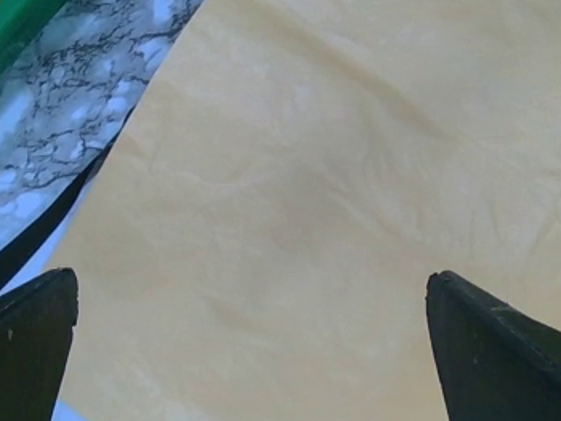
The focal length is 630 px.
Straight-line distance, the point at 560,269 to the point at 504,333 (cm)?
about 26.9 centimeters

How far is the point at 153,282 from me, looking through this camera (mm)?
about 351 millimeters

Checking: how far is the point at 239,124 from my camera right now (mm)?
about 335 millimeters

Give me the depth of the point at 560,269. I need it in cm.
about 34.5 centimeters

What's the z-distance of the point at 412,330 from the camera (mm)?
about 345 millimeters

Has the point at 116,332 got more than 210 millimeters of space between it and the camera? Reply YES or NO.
YES

